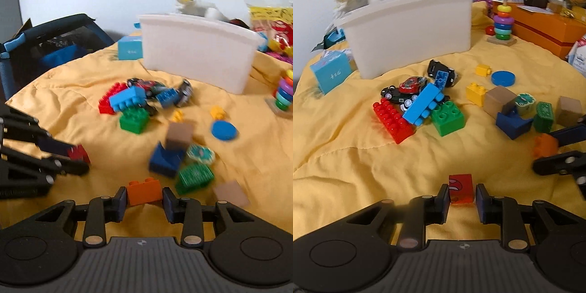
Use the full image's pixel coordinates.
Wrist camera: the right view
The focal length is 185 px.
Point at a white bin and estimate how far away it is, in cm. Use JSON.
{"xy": [413, 33], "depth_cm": 27.8}
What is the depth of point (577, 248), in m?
0.050
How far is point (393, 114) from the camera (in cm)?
20.6
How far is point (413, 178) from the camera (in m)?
0.174
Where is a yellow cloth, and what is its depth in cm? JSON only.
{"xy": [339, 159], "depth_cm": 18.2}
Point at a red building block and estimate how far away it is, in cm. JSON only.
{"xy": [392, 120], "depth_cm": 20.1}
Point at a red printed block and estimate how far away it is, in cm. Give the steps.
Location: (461, 188)
Endpoints: (459, 174), (462, 204)
Span in the image = sqrt((462 - 459)^2 + (204 - 174)^2) = 30 px
Real span ≈ 2.5 cm
Depth = focal length * real span / span in the image = 185 * 2.5 / 30 = 15.4 cm
